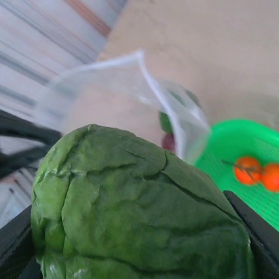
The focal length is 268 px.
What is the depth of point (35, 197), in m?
0.086
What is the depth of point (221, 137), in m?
0.398
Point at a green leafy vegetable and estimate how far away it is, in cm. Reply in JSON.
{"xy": [137, 204], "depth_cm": 7.9}
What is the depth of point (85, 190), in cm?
8.2
